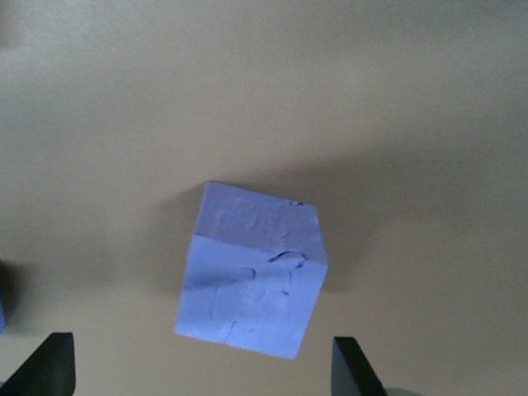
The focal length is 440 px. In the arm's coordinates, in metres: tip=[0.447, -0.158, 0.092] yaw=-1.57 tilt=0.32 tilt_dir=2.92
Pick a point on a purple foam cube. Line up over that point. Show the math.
Purple foam cube: pixel (253, 270)
Spot straight below the gripper: (214, 294)
Error right in the picture ≈ 0.018 m
Error up in the picture ≈ 0.014 m
Picture right, in the arm's axes = (cos(yaw), sin(yaw)) = (cos(-1.57), sin(-1.57)) = (0.001, -1.000)
Picture up, in the arm's axes = (-sin(yaw), cos(yaw)) = (1.000, 0.001)
Move = error right * picture right + error up * picture up = 0.018 * (0.001, -1.000) + 0.014 * (1.000, 0.001) = (0.014, -0.018) m
Target = tip + move = (0.447, -0.158) + (0.014, -0.018) = (0.461, -0.176) m
Length of the move = sqrt(0.014^2 + (-0.018)^2) = 0.023 m
Lined up already (within 0.02 m)? 0.023 >= 0.02, so no
